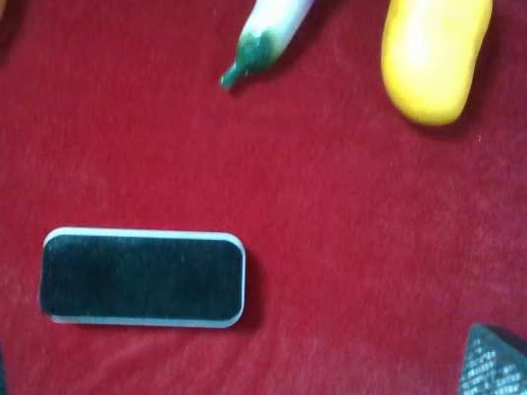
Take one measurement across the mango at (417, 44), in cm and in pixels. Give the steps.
Physical size: about 5.9 cm
Edges: (383, 36), (476, 60)
Size in the image = sqrt((476 - 383)^2 + (60 - 36)^2) = 96 px
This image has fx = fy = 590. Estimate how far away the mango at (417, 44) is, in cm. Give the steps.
Distance = focal length * physical size / size in the image = 590 * 5.9 / 96 = 36.3 cm
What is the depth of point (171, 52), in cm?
41.0
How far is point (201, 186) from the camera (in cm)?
40.2
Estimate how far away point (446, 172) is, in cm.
40.5
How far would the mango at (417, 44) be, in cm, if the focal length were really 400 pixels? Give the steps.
Distance = focal length * physical size / size in the image = 400 * 5.9 / 96 = 24.6 cm
